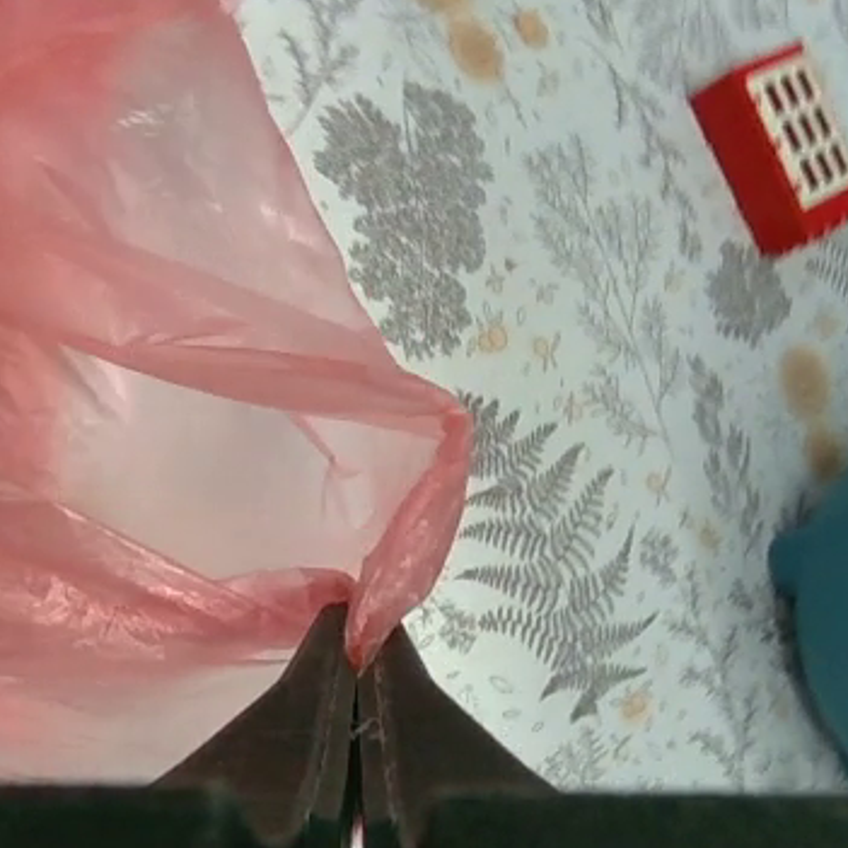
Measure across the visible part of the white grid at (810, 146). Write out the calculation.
True span ≈ 7.7 cm
Edges: (770, 65), (835, 195)
Span in pixels = √((835 - 770)² + (195 - 65)²) = 145 px
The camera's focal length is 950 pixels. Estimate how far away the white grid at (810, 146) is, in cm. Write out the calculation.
Depth = focal length × true span / span in pixels = 950 × 7.7 / 145 = 50.4 cm
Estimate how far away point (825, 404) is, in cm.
52.7
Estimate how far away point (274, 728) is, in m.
0.09
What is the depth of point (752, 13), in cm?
54.7
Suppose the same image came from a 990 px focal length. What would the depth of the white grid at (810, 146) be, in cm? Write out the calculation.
Depth = focal length × true span / span in pixels = 990 × 7.7 / 145 = 52.6 cm
